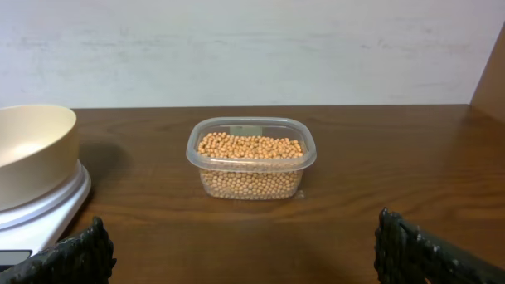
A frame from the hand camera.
Should the hand be moved left or right to match up with the bowl at [26, 139]? left
How far are the fingers' ends from the scale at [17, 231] in millimeters? Number only. 300
Quick one: depth of the bowl at [26, 139] in millimeters? Number only. 366
